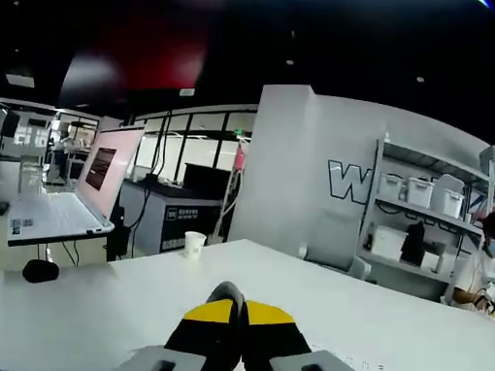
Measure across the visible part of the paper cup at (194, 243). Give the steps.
True size ≈ 9.1 cm
Opposite edges: (194, 259), (195, 232)
Size in pixels = √((195 - 194)² + (259 - 232)²) = 27 px
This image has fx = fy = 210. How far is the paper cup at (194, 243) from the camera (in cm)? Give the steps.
Depth = focal length × true size / size in pixels = 210 × 9.1 / 27 = 70.8 cm
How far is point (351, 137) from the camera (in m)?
2.201
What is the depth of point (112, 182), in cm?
41.4
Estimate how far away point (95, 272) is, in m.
0.406
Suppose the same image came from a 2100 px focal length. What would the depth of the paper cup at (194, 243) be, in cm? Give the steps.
Depth = focal length × true size / size in pixels = 2100 × 9.1 / 27 = 707.8 cm
